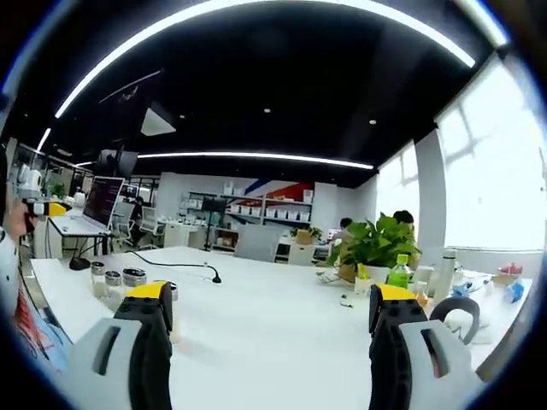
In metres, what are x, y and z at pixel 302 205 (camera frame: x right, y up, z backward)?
(0.920, -0.024, -5.330)

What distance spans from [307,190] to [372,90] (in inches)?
149.30

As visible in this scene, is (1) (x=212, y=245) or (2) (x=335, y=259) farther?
(1) (x=212, y=245)

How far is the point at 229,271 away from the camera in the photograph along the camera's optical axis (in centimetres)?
84.8

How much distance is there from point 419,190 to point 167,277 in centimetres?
320.9

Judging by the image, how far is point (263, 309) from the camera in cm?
47.2

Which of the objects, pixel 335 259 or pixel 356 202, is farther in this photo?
pixel 356 202

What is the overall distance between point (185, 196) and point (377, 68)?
18.389ft

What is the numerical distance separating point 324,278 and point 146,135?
4.252 meters

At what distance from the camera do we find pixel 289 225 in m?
5.218

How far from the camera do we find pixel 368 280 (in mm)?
592

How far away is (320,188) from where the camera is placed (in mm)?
5418

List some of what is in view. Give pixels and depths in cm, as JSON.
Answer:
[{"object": "white bench", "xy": [265, 325], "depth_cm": 38.1}]

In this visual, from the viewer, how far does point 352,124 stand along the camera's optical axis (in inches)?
105.85

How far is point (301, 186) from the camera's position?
17.939 ft

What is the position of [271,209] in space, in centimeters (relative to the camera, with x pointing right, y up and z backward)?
(-2.3, -15.1, -535.0)

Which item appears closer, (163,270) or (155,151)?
(163,270)

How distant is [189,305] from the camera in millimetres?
406
